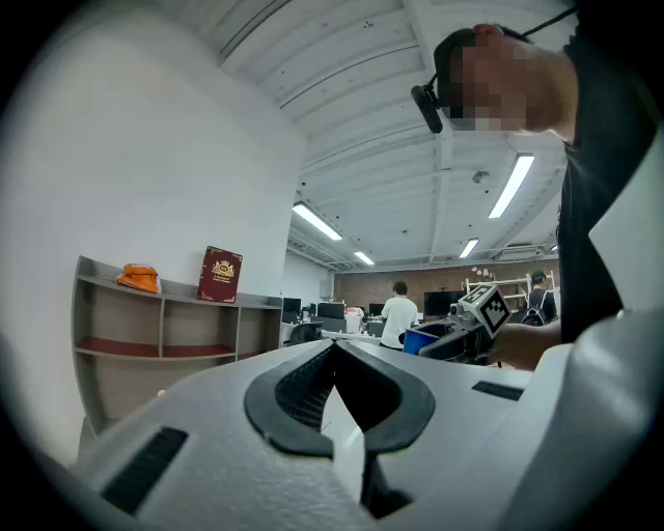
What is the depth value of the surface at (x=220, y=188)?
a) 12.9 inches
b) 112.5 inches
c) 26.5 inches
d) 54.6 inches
c) 26.5 inches
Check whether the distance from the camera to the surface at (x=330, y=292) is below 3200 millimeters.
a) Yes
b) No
b) No
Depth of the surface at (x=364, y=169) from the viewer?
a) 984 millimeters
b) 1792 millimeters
b) 1792 millimeters
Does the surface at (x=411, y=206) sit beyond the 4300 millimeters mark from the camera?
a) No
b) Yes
a) No
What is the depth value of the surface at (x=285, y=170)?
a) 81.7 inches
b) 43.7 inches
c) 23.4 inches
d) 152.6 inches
b) 43.7 inches
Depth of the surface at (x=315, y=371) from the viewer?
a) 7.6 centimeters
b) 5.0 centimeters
a) 7.6 centimeters
